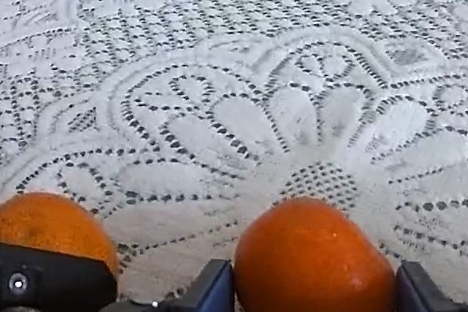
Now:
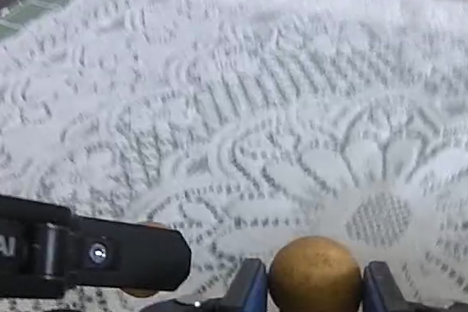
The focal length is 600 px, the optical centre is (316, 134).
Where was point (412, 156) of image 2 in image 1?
[354, 112]
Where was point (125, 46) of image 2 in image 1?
out of view
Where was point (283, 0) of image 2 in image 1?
out of view
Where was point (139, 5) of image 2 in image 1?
out of view
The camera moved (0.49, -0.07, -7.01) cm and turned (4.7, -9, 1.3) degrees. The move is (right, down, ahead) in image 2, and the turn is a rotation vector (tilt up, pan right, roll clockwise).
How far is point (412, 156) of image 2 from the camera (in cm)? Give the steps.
Match in image 1: (354, 112)
Lens distortion: small
Without the rotation = (354, 112) rotated by (-4.7, 9, -1.3) degrees = (450, 159)
Disparity in x = 450 - 412 = 38 px
Pixels from centre = 450 - 316 = 134 px
Depth = (focal length * move right - pixels from centre * move ahead) / disparity = (600 * 0.49 - 134 * (-7.01)) / 38 = (294 - (-939.34)) / 38 = 1233.34 / 38 = 32.5 cm
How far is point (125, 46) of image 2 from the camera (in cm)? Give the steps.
Match in image 1: out of view, so can't triangulate
Depth: about 48.7 cm
